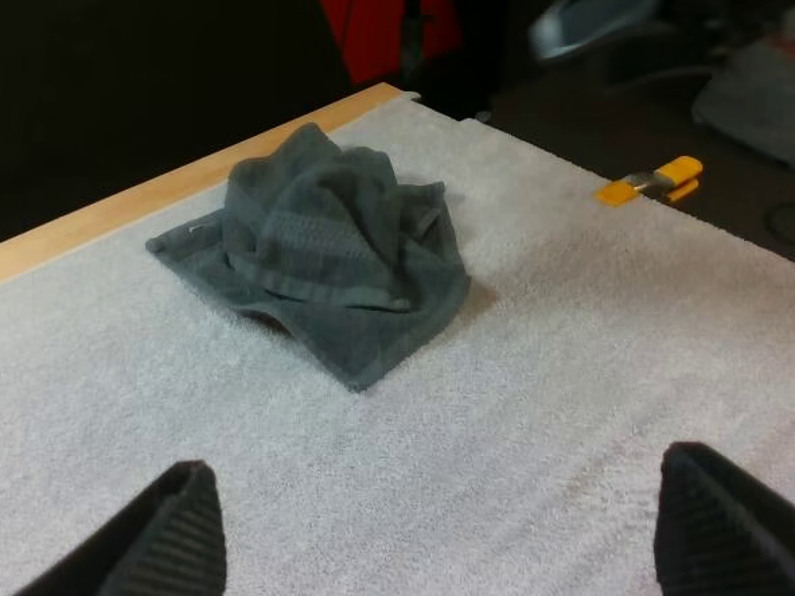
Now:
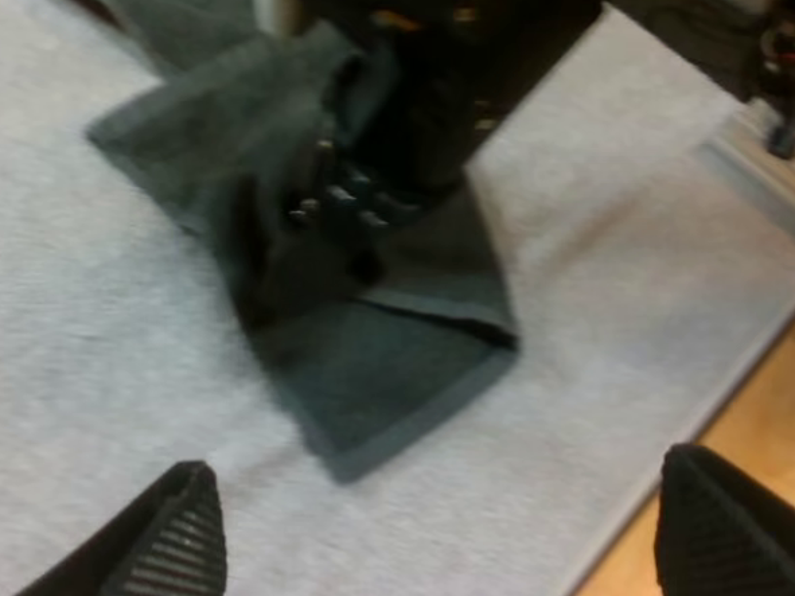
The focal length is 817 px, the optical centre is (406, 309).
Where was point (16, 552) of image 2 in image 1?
out of view
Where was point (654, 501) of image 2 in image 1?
out of view
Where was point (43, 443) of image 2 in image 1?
out of view
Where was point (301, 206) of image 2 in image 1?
moved
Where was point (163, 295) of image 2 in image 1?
[351, 582]
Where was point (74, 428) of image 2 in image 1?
out of view
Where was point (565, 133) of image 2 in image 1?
[710, 363]
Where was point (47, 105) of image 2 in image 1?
[239, 416]
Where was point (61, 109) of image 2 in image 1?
[250, 417]
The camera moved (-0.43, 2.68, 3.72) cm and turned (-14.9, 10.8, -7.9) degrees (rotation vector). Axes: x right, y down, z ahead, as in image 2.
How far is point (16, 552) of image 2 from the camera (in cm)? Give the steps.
In image 1: out of view, so can't triangulate
Estimated depth ≈ 33.8 cm
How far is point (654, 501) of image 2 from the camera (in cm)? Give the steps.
In image 1: out of view, so can't triangulate
Estimated depth ≈ 43.2 cm
